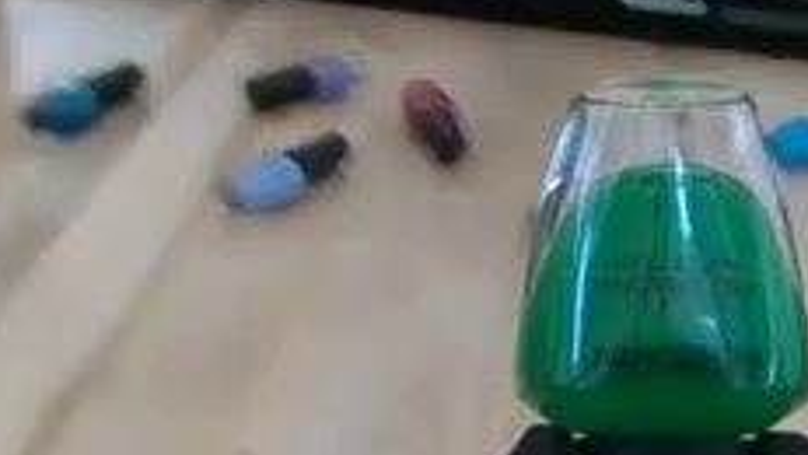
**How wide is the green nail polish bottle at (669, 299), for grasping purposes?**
Roughly 2.3 cm.

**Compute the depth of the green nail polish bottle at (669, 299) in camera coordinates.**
Roughly 9.3 cm.

